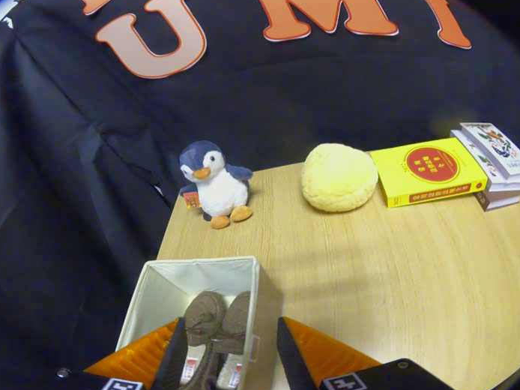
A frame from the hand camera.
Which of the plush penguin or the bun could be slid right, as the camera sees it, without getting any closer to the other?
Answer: The bun.
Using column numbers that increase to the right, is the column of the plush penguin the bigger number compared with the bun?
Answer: No.
